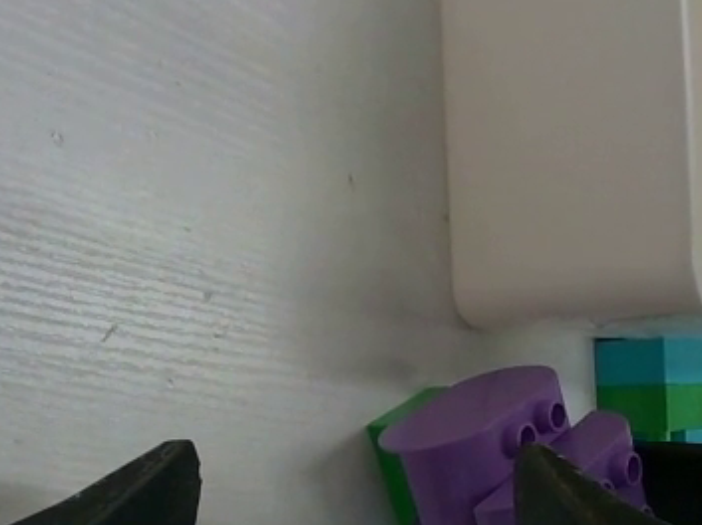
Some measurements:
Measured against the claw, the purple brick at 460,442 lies right.
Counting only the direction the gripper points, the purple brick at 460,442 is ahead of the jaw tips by 31 mm.
